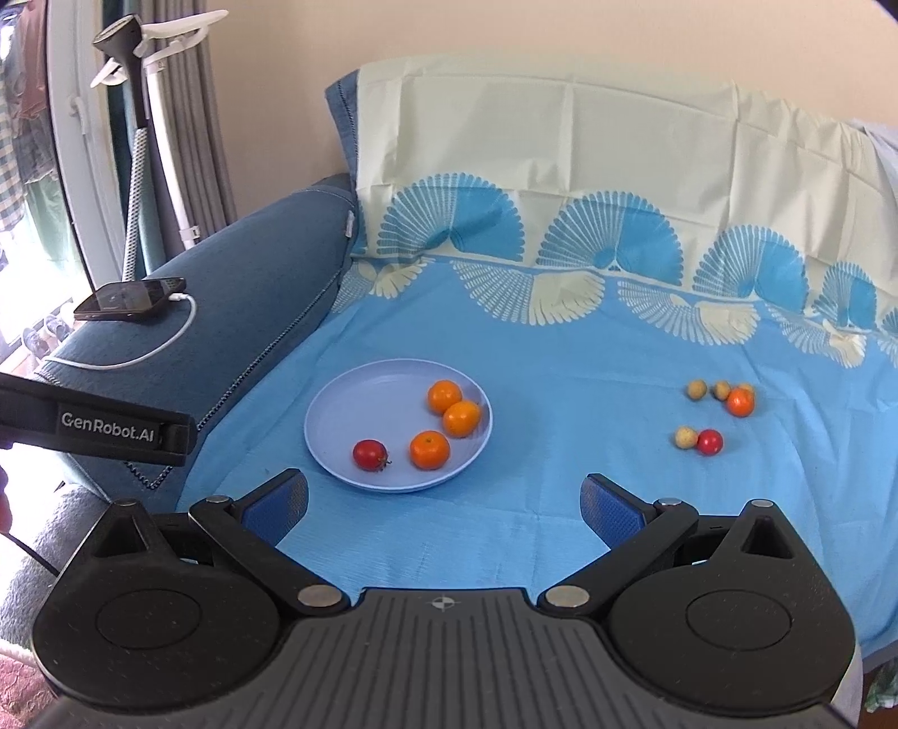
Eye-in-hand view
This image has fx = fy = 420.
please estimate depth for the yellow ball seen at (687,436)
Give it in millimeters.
Along the camera's viewing axis, the yellow ball seen at (687,436) is 391 mm out.

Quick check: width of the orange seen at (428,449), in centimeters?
In reality, the orange seen at (428,449) is 3.8 cm wide.

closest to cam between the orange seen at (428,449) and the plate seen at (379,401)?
Checking the orange seen at (428,449) against the plate seen at (379,401), the one with less depth is the orange.

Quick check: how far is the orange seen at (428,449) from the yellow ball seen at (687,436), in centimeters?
Straight-line distance, the orange seen at (428,449) to the yellow ball seen at (687,436): 27.3 cm.

